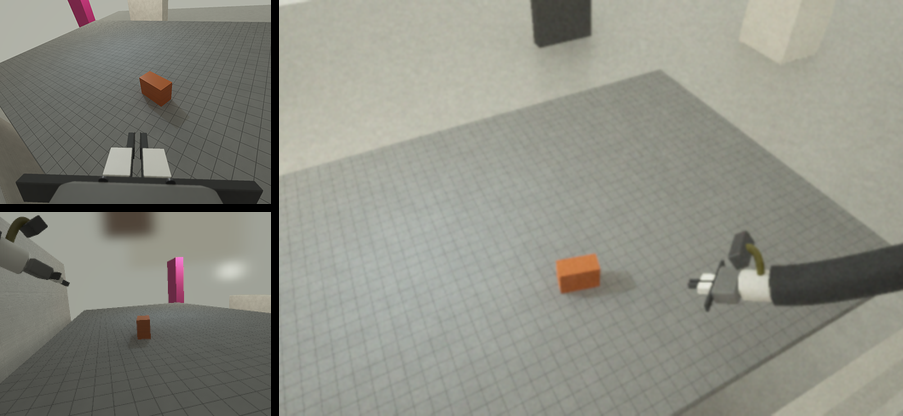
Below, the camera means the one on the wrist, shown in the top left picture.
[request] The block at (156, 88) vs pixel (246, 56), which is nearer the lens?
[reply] block at (156, 88)
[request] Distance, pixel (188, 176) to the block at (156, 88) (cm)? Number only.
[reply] 22.0
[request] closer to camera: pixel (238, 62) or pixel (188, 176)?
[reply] pixel (188, 176)
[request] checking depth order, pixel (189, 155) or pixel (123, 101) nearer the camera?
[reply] pixel (189, 155)
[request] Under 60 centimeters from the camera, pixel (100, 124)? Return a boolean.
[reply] true
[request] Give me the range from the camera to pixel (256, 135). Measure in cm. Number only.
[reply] 28.3
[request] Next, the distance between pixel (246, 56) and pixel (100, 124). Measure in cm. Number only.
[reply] 61.2
